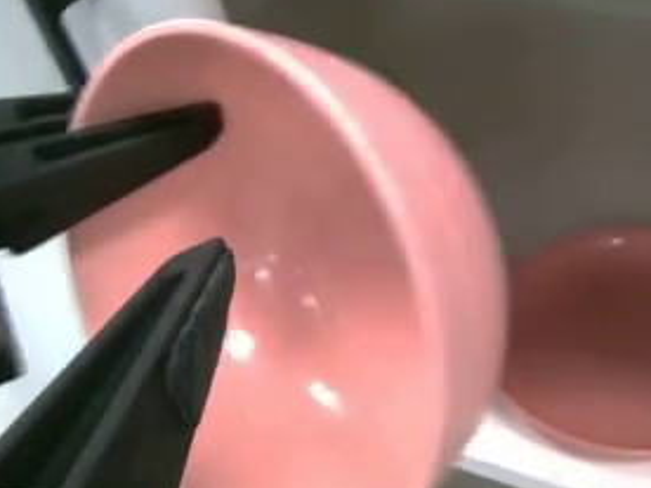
Give the depth of the red dish @ (645, 340) relative to the camera.
Answer: 388 mm.
How far off is the surface at (574, 390) from whoever took this picture?
Answer: 376 mm.
Determine the additional camera distance of the surface at (496, 15) over the surface at (41, 203).
Answer: 440 mm.
how far away is the surface at (571, 333) from the camera in this shot
Answer: 402 mm.
Work out how far the surface at (81, 156) is from the camera's viewpoint.
Answer: 215 mm.
For my depth test, please say which of the surface at (95, 281) and the surface at (24, 295) is the farther object.
Answer: The surface at (24, 295).
